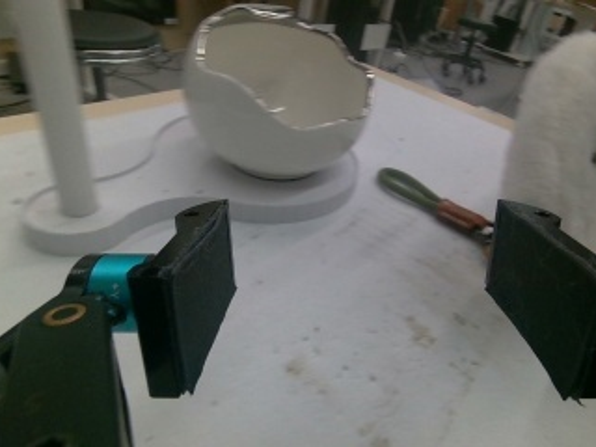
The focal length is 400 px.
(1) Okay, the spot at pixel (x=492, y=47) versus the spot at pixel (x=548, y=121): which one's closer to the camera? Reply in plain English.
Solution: Checking the spot at pixel (x=492, y=47) against the spot at pixel (x=548, y=121), the one with less depth is the spot at pixel (x=548, y=121).
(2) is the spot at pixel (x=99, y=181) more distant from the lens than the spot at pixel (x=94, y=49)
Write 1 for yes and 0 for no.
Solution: 0
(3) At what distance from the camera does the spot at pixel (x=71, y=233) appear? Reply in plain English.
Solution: Seen from the camera, the spot at pixel (x=71, y=233) lies at a depth of 228 mm.
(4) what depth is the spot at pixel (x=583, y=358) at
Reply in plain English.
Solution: Measured from the camera, the spot at pixel (x=583, y=358) is 68 mm away.
